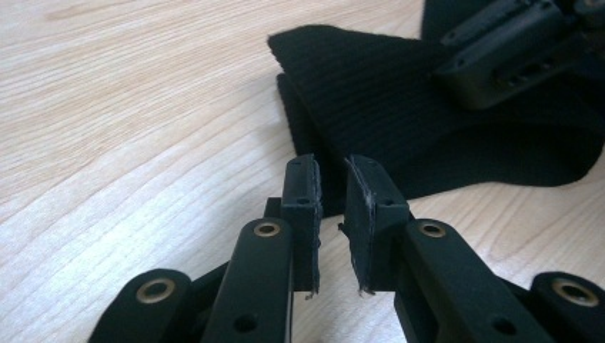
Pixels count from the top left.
closest to cam between the surface at (294, 225) and the black ribbed knit cloth near (398, 107)?
The surface at (294, 225).

The surface at (560, 303) and the light wood table near (129, 122): which of them is farther from the lens?
The light wood table near (129, 122).

Guess how far the surface at (522, 249) is from the lens. Report lengths in cm.
13.6 centimetres.

Now determine: the surface at (267, 136) or the surface at (137, 247), which is farther from the camera?
The surface at (267, 136).

How far is the light wood table near (129, 122) from the surface at (522, 249), in cm?
18.6 centimetres.

Please estimate how far the black ribbed knit cloth near (398, 107) lies from the surface at (294, 225). Report lengths in cm.
8.1 centimetres.

What's the distance to the surface at (29, 175) from the camera position, in cm?
12.5 centimetres.

